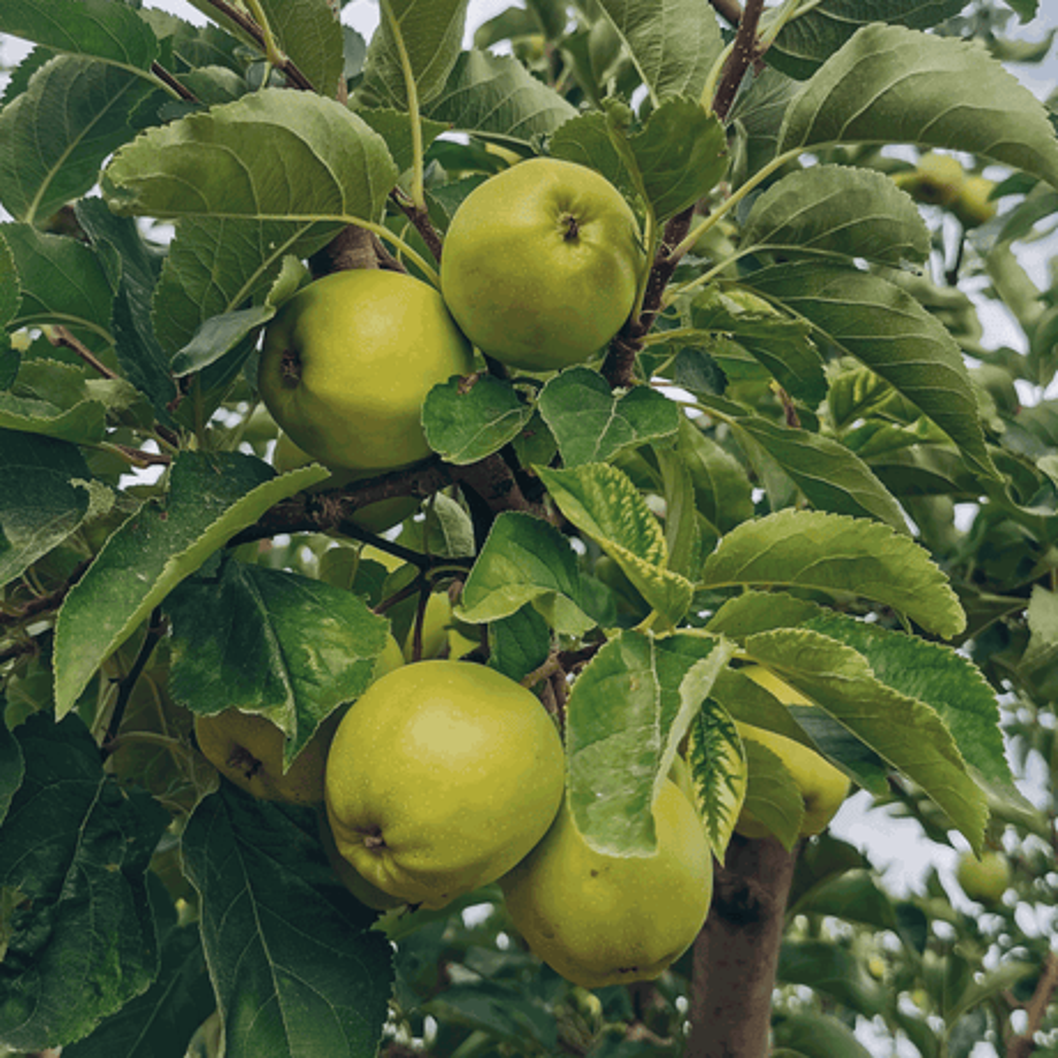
**Can u tell how long the green leaf @ (256, 164) is
(Unit: cm)**
9.3

**Does the width of the small green fruit @ (541, 265) exceed 3.2 centimeters?**
Yes

**For my lab report, what is the width of the ripe apple @ (442, 780) (cm)?**
7.4

**Estimate the real-world distance between the green leaf @ (256, 164) and the ripe apple @ (442, 780). (Unit: cm)**
20.7

